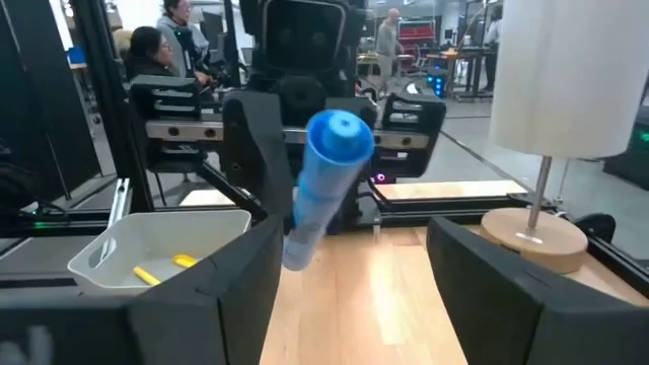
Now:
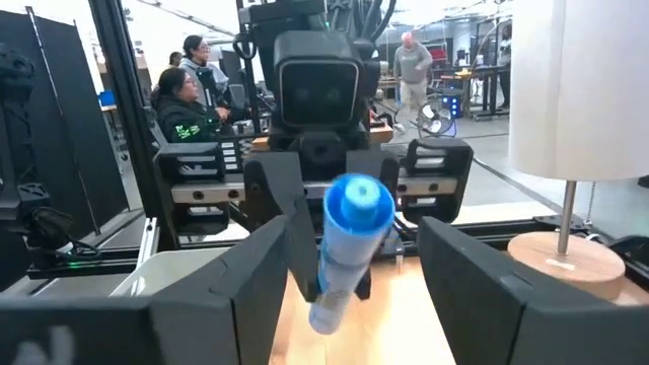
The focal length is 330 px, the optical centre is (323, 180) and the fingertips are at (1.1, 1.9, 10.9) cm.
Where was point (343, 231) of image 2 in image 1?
[323, 159]
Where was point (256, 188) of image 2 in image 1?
[234, 127]
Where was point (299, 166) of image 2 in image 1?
[279, 109]
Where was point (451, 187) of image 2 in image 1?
[423, 142]
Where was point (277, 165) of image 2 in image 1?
[257, 105]
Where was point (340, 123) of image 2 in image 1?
[322, 68]
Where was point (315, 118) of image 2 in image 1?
[298, 61]
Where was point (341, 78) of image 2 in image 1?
[326, 20]
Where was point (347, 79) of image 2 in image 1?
[332, 22]
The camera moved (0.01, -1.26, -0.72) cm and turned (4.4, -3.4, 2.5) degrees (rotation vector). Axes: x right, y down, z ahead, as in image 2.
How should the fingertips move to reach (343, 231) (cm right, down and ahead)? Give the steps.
Match in image 1: (323, 159)
Lens distortion: small
Corrected for the turn = (323, 159) rotated by (-4.4, 3.4, -2.5) degrees = (342, 184)
Shift in y = 184 - 231 = -47 px
Pixels from centre = 184 - 180 = 4 px
Depth = (focal length × move down - pixels from centre × move ahead) / shift = (330 × (-1.26) - 4 × (-0.72)) / (-47) = (-415.8 - (-2.88)) / (-47) = -412.92 / (-47) = 8.8 cm
Right of the camera = (x - centre x) × depth / focal length = (343 - 323) × 8.8 / 330 = 0.5 cm
Down from the camera = (y - centre y) × depth / focal length = (231 - 180) × 8.8 / 330 = 1.4 cm
From the fingertips = (right, down, depth) - fingertips = (0.5, 1.4, 8.8) - (1.1, 1.9, 10.9) = (-0.6, -0.5, -2.1) cm
Between the fingers? maybe
